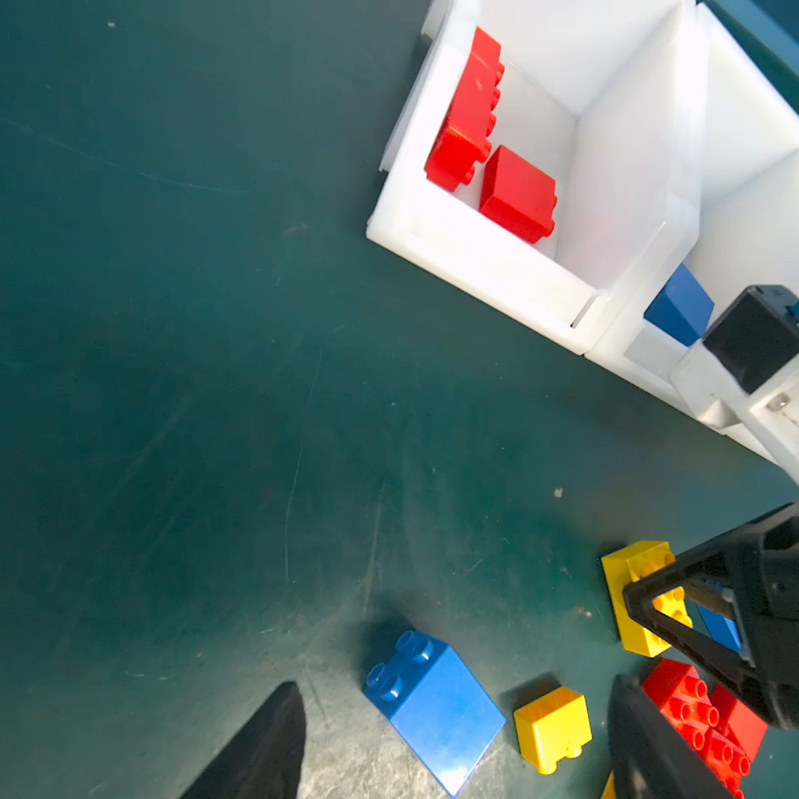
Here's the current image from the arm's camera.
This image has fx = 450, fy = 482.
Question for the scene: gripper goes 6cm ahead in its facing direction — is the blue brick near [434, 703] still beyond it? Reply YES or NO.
NO
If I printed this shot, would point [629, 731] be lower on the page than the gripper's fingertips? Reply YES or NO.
YES
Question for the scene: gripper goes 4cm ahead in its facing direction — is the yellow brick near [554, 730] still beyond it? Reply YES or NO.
YES
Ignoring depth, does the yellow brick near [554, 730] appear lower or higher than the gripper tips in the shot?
lower
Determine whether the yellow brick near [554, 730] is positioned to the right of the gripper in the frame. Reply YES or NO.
YES
